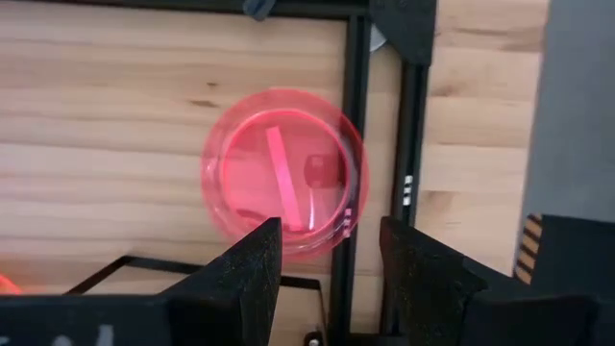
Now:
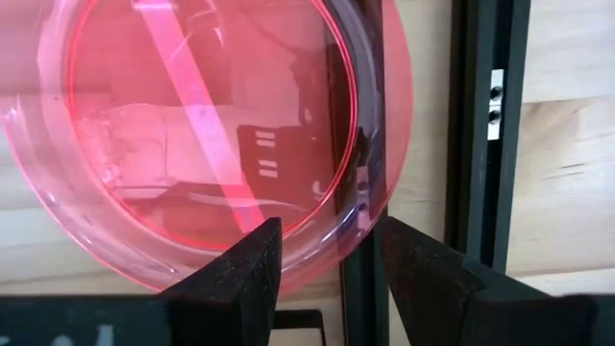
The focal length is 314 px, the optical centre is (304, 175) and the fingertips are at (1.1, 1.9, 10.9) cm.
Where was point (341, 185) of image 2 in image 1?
[338, 216]
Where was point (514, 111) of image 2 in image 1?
[415, 193]
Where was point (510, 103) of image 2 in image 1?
[414, 190]
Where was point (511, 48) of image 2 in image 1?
[414, 167]
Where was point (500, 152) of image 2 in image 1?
[409, 210]
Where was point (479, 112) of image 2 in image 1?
[401, 192]
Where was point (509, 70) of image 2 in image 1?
[413, 176]
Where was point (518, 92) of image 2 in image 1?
[417, 185]
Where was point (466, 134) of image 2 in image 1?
[395, 201]
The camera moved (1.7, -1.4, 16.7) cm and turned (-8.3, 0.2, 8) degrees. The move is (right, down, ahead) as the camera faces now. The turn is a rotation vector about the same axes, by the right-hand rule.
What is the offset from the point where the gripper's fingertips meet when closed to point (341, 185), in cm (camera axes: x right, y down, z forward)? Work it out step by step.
In image 1: (338, 216)
Lens distortion: small
Without the rotation = (338, 216) rotated by (8.3, -0.2, -8) degrees = (339, 165)
Parallax in y = 165 − 185 = -20 px
Pixels from centre = 165 − 175 = -10 px
Depth = (focal length × move down − pixels from centre × move ahead) / parallax = (314 × (-1.4) − (-10) × 16.7) / (-20) = (-439.6 − (-167)) / (-20) = -272.6 / (-20) = 13.6 cm
Right of the camera = (x − centre x) × depth / focal length = (341 − 304) × 13.6 / 314 = 1.6 cm
Down from the camera = (y − centre y) × depth / focal length = (185 − 175) × 13.6 / 314 = 0.4 cm
Offset = (right, down, depth) − fingertips = (1.6, 0.4, 13.6) − (1.1, 1.9, 10.9) = (0.5, -1.5, 2.7) cm
Between the fingers? no
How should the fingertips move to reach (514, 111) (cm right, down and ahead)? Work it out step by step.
In image 1: (415, 193)
Lens distortion: small
Without the rotation = (415, 193) rotated by (8.3, -0.2, -8) degrees = (413, 132)
Parallax in x = 413 − 514 = -101 px
Pixels from centre = 413 − 304 = 109 px
Depth = (focal length × move right − pixels from centre × move ahead) / parallax = (314 × 1.7 − 109 × 16.7) / (-101) = (533.8 − 1820.3) / (-101) = -1286.5 / (-101) = 12.7 cm
Right of the camera ≈ 8.6 cm
Down from the camera ≈ -2.7 cm
Offset = (right, down, depth) − fingertips = (8.6, -2.7, 12.7) − (1.1, 1.9, 10.9) = (7.5, -4.6, 1.8) cm
Between the fingers? no
